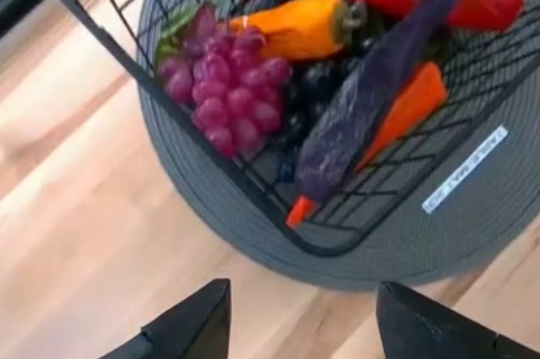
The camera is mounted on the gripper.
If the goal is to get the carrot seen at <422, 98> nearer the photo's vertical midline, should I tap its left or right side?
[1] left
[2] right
[2] right

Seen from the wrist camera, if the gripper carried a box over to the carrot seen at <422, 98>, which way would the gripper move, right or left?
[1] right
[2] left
[1] right

